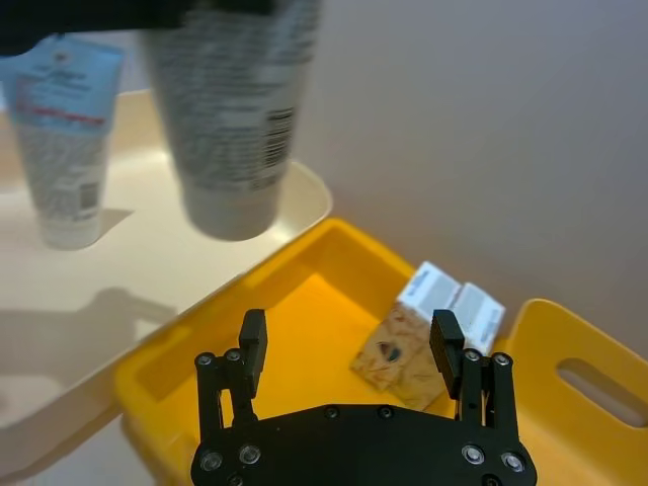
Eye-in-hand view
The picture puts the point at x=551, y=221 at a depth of 30.4 centimetres.
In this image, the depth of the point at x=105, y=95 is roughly 27.4 centimetres.
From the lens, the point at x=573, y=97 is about 26.5 centimetres away.
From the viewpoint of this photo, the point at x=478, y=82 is 29.3 centimetres away.
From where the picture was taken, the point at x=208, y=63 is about 11.6 centimetres away.
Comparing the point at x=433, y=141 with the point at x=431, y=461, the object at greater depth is the point at x=433, y=141.
